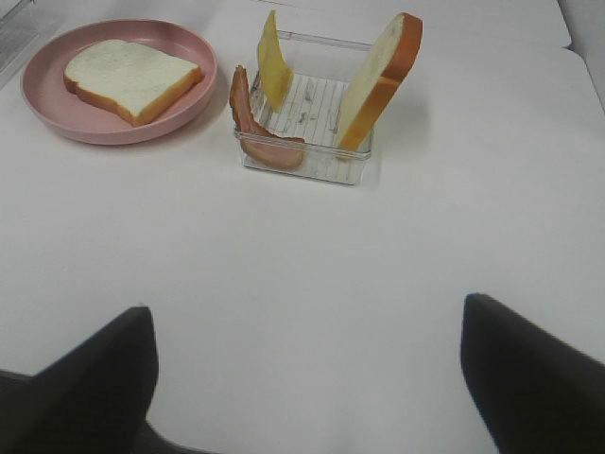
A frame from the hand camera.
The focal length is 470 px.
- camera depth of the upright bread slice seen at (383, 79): 42 cm
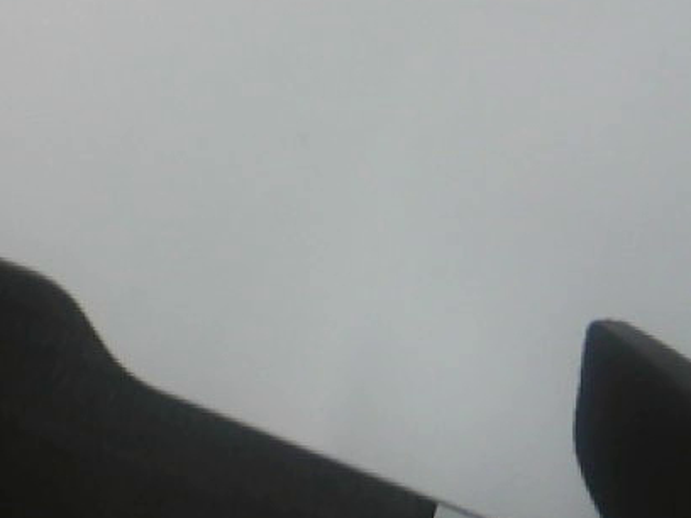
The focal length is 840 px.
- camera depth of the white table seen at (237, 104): 36 cm
